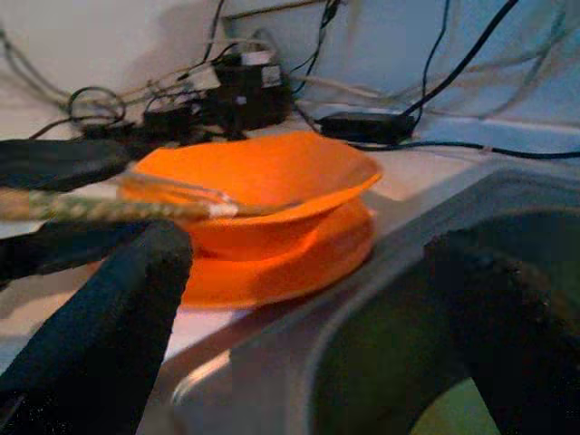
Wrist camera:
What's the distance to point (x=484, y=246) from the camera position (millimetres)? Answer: Roughly 81 mm
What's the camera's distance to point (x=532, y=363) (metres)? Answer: Roughly 0.064 m
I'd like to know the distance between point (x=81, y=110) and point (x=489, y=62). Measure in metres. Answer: Roughly 0.673 m
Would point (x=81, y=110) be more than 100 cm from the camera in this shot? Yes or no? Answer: No
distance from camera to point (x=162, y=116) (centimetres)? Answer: Roughly 52.0 cm
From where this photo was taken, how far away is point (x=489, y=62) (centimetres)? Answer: Roughly 40.7 cm
